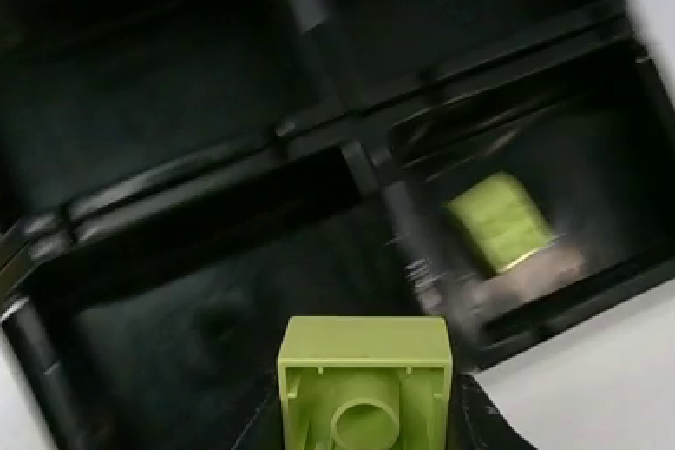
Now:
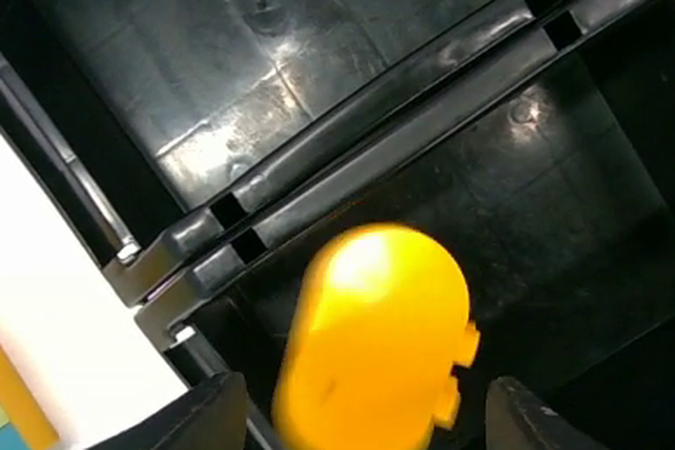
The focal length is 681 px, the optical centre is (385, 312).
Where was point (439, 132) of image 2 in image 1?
[201, 194]
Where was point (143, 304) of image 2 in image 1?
out of view
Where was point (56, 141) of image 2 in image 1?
out of view
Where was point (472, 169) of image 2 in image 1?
[250, 249]
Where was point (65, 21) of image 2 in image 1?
out of view
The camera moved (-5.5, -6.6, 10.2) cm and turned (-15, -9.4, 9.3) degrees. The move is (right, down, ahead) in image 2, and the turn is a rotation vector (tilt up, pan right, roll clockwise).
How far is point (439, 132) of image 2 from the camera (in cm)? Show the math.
Same point in image 1: (201, 194)
Lens distortion: small
Corrected for the turn = (201, 194) rotated by (15, 9.4, -9.3) degrees = (275, 30)
Parallax in x = 275 − 439 = -164 px
Pixels from centre = 275 − 385 = -110 px
Depth = (focal length × move right − pixels from centre × move ahead) / parallax = (681 × (-5.5) − (-110) × 10.2) / (-164) = (-3745.5 − (-1122)) / (-164) = -2623.5 / (-164) = 16.0 cm
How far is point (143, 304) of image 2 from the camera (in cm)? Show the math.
Same point in image 1: out of view, so can't triangulate
Depth by eye ≈ 20.6 cm
